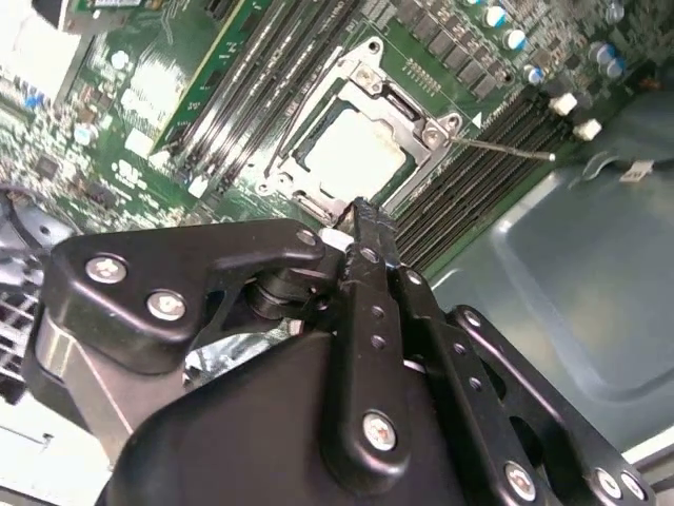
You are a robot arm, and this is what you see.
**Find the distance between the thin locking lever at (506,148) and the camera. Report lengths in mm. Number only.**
223

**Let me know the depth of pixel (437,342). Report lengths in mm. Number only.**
93

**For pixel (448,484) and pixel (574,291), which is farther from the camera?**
pixel (574,291)

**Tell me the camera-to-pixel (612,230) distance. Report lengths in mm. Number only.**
185

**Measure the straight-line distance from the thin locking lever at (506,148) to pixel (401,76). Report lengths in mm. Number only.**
68

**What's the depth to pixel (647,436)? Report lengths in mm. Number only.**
122

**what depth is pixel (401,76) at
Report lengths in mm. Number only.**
206

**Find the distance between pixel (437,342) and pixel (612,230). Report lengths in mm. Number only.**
140

